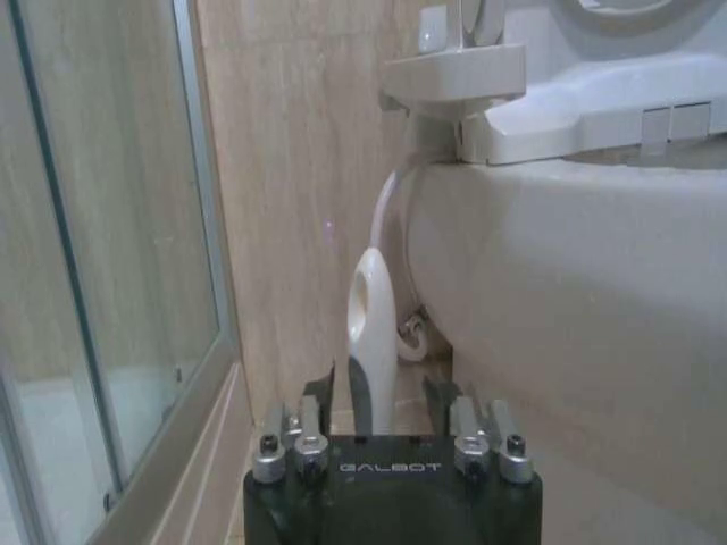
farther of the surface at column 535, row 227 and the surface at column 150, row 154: The surface at column 150, row 154
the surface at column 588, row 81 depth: 41.5 centimetres
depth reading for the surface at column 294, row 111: 66.6 centimetres
